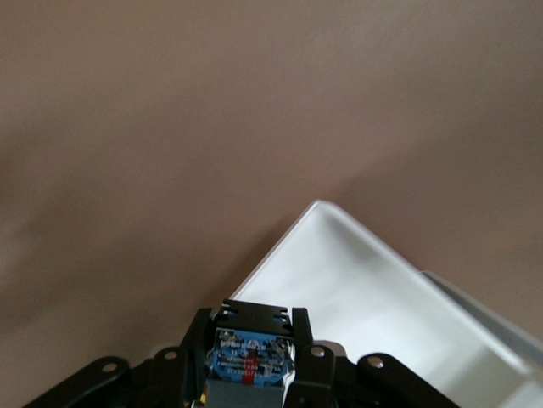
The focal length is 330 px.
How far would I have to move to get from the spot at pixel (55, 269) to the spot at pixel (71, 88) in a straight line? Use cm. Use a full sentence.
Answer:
The distance separating the spot at pixel (55, 269) and the spot at pixel (71, 88) is roughly 17.0cm.
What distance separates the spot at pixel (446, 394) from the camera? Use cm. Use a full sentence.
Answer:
The range from the camera to the spot at pixel (446, 394) is 26.2cm.
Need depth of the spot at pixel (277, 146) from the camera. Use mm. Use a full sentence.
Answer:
In camera coordinates, the spot at pixel (277, 146) has a depth of 305mm.
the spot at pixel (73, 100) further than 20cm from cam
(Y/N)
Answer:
Y
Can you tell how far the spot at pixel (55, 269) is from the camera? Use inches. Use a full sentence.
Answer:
Relative to the camera, the spot at pixel (55, 269) sits at a depth of 12.4in.
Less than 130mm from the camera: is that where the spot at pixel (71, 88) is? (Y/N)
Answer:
N
